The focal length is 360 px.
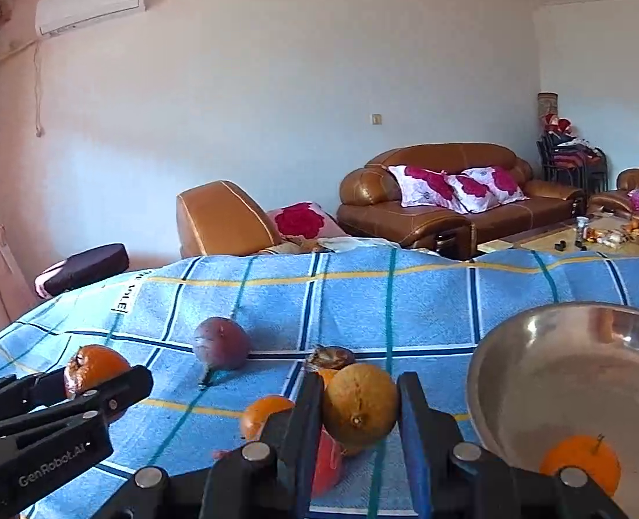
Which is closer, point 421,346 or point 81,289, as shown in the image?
point 421,346

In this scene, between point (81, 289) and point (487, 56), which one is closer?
point (81, 289)

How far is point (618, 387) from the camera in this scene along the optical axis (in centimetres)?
19.2

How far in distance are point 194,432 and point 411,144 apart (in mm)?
3050

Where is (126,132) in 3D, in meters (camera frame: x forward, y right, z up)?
(2.055, -1.308, 0.869)

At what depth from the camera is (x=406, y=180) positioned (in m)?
2.401

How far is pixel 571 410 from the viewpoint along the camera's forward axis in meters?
0.189

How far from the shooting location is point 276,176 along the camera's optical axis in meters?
2.551

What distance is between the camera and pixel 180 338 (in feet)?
1.168

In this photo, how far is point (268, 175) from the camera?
8.285ft

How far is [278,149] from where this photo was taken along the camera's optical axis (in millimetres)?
2511

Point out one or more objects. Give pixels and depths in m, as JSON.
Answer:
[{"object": "steel bowl", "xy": [546, 374], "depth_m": 0.229}]

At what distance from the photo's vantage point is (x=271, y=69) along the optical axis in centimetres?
234.2

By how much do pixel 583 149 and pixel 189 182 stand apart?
3.726 meters

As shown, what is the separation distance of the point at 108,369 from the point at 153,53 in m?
2.579

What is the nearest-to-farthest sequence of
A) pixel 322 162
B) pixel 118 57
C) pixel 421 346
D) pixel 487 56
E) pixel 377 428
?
pixel 377 428
pixel 421 346
pixel 118 57
pixel 322 162
pixel 487 56

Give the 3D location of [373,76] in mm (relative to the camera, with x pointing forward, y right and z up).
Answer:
(2658, 403, 1517)

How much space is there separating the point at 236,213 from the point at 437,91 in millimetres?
2510
